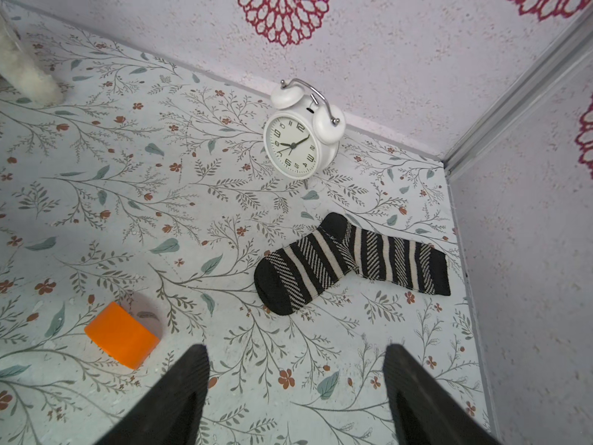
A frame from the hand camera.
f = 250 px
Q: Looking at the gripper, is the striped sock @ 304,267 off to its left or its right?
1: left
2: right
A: 2: right
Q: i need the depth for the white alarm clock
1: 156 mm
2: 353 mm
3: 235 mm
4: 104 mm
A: 2: 353 mm
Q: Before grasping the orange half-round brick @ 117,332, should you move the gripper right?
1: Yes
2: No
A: 2: No
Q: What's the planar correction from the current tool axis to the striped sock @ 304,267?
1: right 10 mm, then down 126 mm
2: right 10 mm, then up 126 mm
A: 1: right 10 mm, then down 126 mm
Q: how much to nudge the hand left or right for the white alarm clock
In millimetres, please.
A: Right 9 mm.
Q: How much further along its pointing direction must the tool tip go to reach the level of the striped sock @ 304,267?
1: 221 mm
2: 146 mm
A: 1: 221 mm
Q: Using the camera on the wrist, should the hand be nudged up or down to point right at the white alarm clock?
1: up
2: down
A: 1: up
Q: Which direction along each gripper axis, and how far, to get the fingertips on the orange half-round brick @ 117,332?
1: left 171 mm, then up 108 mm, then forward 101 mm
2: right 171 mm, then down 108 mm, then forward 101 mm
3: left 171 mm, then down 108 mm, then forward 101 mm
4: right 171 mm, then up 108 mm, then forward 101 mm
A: 3: left 171 mm, then down 108 mm, then forward 101 mm
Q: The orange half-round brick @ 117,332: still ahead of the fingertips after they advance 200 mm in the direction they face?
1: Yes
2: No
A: 2: No
